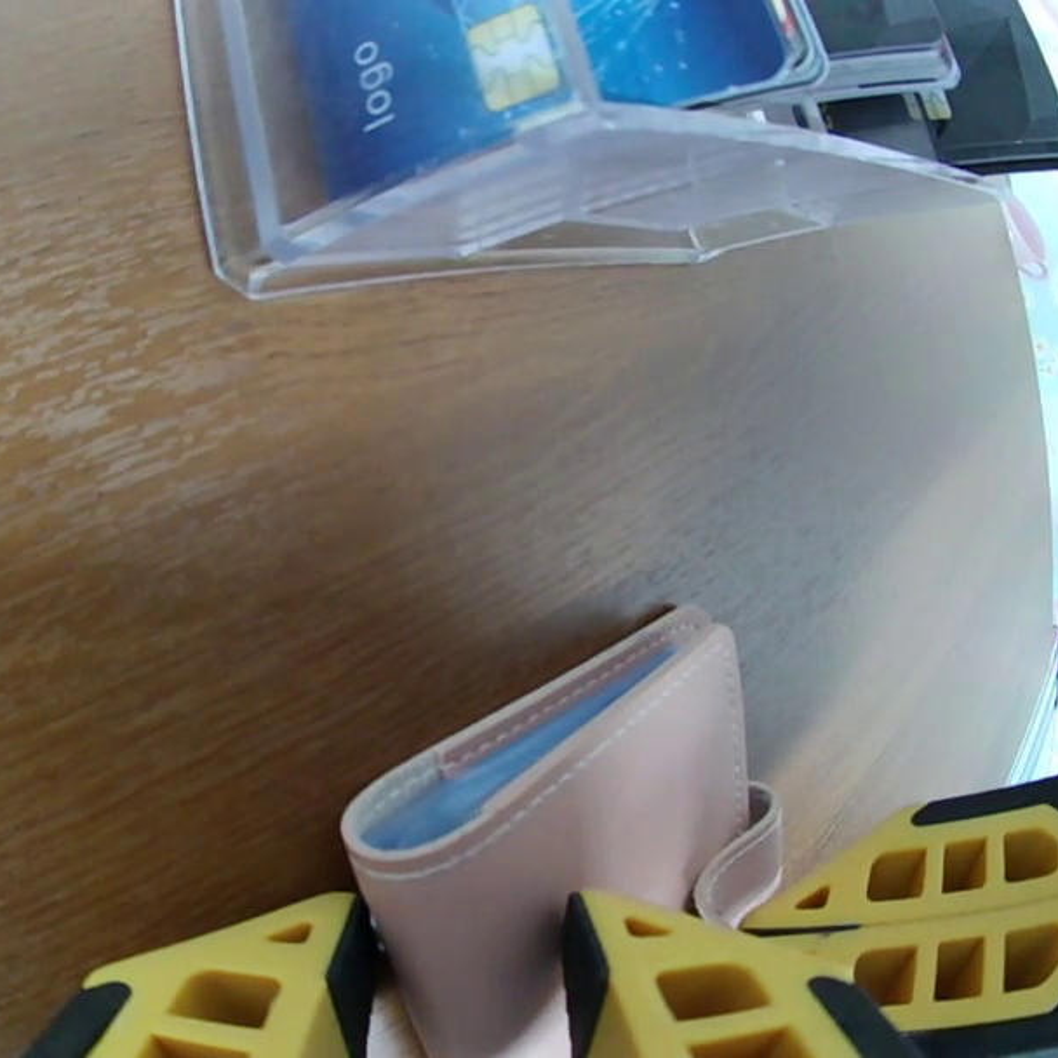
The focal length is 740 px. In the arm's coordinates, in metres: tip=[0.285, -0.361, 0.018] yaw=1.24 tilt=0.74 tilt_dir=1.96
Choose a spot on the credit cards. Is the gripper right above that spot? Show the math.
Credit cards: at (510, 51)
Going straight down, the gripper lands at: (495, 906)
Error right in the picture ≈ -0.018 m, after correcting for the viewing angle (in raw pixels, the point is right of the landing spot)
Error up in the picture ≈ 0.094 m
Picture right, in the arm's axes = (cos(yaw), sin(yaw)) = (cos(1.24), sin(1.24)) = (0.325, 0.946)
Picture up, in the arm's axes = (-sin(yaw), cos(yaw)) = (-0.946, 0.325)
Move = error right * picture right + error up * picture up = -0.018 * (0.325, 0.946) + 0.094 * (-0.946, 0.325) = (-0.095, 0.014) m
Target = tip + move = (0.285, -0.361) + (-0.095, 0.014) = (0.190, -0.347) m
Distance to move = sqrt((-0.095)^2 + 0.014^2) = 0.096 m
Lined up (within 0.02 m)? 0.096 >= 0.02, so no
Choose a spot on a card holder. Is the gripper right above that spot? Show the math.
Card holder: at (582, 810)
Going straight down, the gripper lands at: (495, 906)
Error right in the picture ≈ 0.007 m
Error up in the picture ≈ 0.015 m
Picture right, in the arm's axes = (cos(yaw), sin(yaw)) = (cos(1.24), sin(1.24)) = (0.325, 0.946)
Picture up, in the arm's axes = (-sin(yaw), cos(yaw)) = (-0.946, 0.325)
Move = error right * picture right + error up * picture up = 0.007 * (0.325, 0.946) + 0.015 * (-0.946, 0.325) = (-0.012, 0.011) m
Target = tip + move = (0.285, -0.361) + (-0.012, 0.011) = (0.273, -0.350) m
Distance to move = sqrt((-0.012)^2 + 0.011^2) = 0.016 m
Lined up (within 0.02 m)? 0.016 < 0.02, so yes
